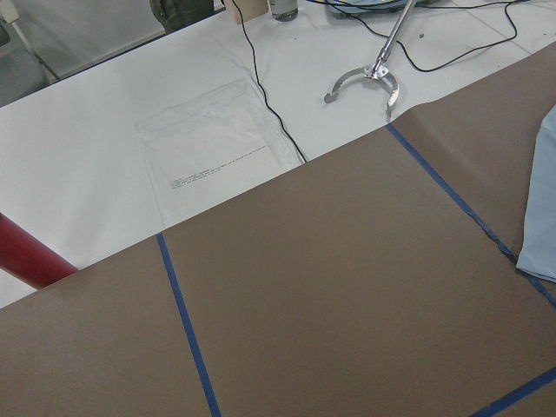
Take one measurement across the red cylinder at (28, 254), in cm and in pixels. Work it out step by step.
Physical span ~ 6.0 cm
Edge pixels: (14, 275), (39, 241)
Apparent span = sqrt((39 - 14)**2 + (275 - 241)**2) = 42 px
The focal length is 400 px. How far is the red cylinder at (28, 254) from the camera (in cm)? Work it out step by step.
Distance from the camera = focal length * physical span / apparent span = 400 * 6.0 / 42 = 57.1 cm
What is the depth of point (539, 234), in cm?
50.9
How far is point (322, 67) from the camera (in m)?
0.92
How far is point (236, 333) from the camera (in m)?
0.51
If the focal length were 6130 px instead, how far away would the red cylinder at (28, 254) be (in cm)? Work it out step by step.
Distance from the camera = focal length * physical span / apparent span = 6130 * 6.0 / 42 = 875.7 cm
